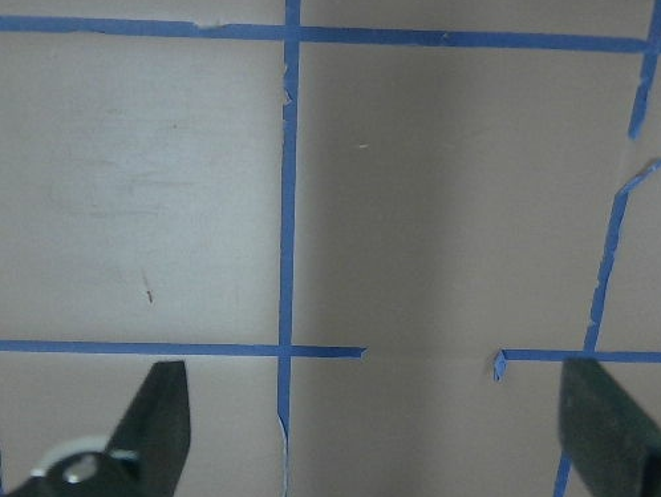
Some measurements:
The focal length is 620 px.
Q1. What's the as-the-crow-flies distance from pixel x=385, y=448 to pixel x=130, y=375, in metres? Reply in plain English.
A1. The actual distance between pixel x=385, y=448 and pixel x=130, y=375 is close to 0.215 m.

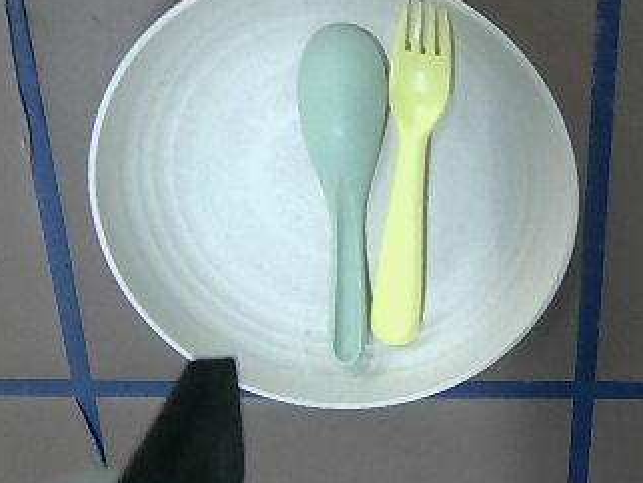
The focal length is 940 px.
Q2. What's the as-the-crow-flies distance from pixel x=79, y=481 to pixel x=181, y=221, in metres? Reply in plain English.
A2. The actual distance between pixel x=79, y=481 and pixel x=181, y=221 is close to 0.165 m.

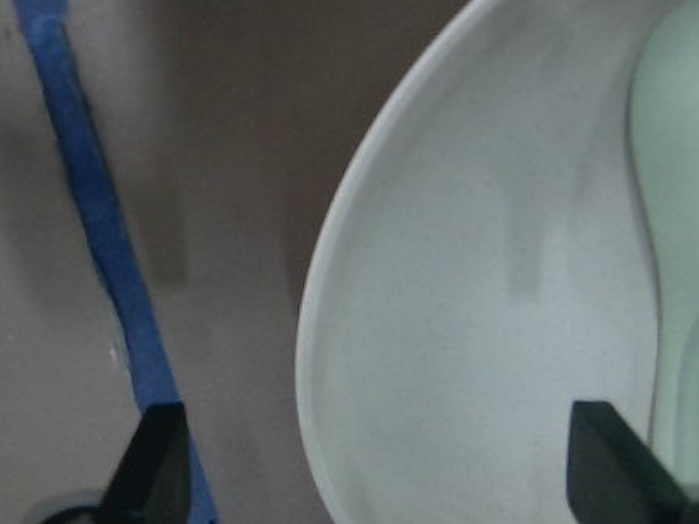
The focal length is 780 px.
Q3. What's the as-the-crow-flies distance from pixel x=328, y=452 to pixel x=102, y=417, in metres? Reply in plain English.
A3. The actual distance between pixel x=328, y=452 and pixel x=102, y=417 is close to 0.055 m.

